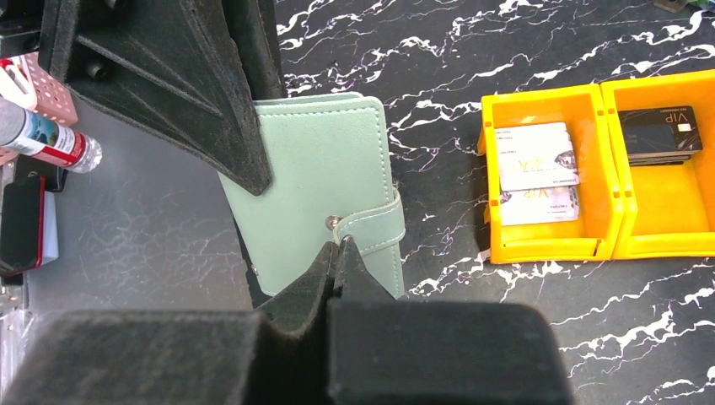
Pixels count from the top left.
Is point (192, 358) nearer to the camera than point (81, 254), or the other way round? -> point (192, 358)
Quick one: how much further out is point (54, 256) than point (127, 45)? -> about 46.2cm
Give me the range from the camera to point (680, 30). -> about 45.2cm
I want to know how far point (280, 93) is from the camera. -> about 15.0cm
